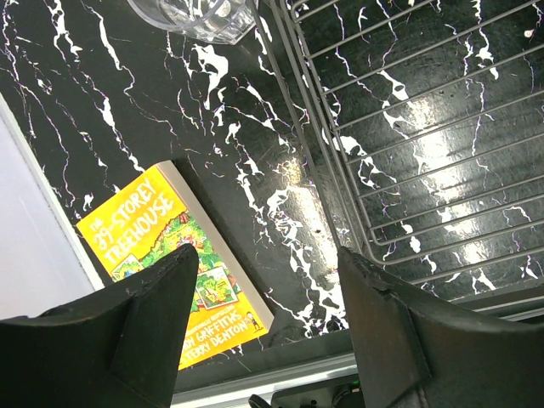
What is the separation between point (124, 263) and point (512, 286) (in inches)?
14.84

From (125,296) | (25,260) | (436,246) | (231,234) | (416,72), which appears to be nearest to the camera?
(125,296)

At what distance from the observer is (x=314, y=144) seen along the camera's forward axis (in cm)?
30.2

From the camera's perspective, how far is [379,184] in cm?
29.8

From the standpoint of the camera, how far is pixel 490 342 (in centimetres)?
4.8

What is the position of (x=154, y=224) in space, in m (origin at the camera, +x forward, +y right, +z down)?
(0.330, -0.119, 0.018)

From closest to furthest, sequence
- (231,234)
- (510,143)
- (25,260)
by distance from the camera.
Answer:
(510,143)
(231,234)
(25,260)

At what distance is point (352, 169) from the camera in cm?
30.0

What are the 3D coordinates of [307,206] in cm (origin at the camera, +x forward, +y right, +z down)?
(31.7, 3.2, 0.0)

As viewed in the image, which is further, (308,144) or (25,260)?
(25,260)

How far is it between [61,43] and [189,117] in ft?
0.512

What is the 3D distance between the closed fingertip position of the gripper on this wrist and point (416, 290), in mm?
70

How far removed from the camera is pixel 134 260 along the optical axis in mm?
347

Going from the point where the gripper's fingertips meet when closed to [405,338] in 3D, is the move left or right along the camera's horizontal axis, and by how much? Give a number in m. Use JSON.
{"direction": "right", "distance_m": 0.033}

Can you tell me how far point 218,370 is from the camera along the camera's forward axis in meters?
0.409

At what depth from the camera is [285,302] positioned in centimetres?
34.7

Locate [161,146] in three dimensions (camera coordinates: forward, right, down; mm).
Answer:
(335, -113, -61)

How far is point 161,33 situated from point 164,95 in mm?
56

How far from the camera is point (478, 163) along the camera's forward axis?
27.7 centimetres

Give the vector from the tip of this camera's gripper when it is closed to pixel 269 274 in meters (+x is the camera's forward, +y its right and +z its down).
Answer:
(0.194, -0.002, 0.051)

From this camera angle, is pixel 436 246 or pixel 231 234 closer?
pixel 436 246

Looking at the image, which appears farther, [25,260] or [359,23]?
[25,260]

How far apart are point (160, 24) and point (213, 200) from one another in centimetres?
16.6

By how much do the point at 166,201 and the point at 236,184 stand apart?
0.070 metres

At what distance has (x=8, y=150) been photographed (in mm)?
394

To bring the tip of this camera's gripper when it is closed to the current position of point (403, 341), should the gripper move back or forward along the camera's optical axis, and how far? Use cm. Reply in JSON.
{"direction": "back", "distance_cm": 7.2}

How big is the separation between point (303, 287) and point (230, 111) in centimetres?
18.8
